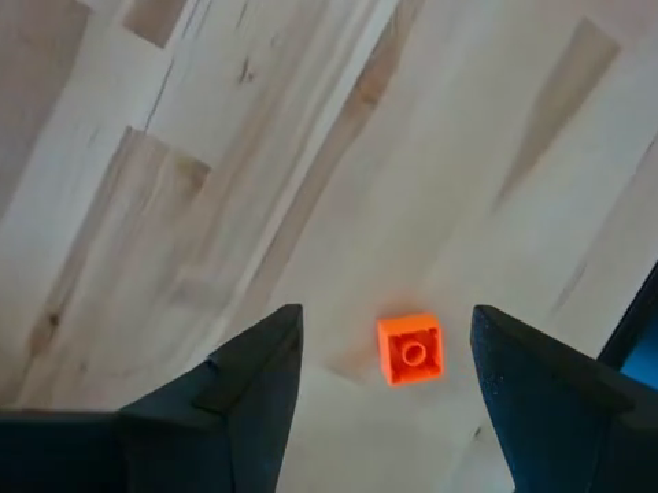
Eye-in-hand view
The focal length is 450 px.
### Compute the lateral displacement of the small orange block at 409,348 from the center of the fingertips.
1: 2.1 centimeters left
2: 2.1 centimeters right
2

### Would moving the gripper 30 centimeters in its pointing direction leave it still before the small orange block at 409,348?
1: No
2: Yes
1

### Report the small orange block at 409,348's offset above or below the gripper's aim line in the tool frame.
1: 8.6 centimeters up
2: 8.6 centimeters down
2

